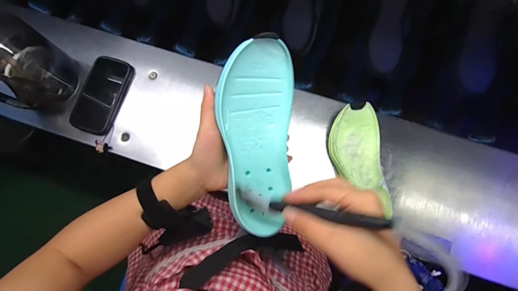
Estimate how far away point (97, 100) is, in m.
0.558
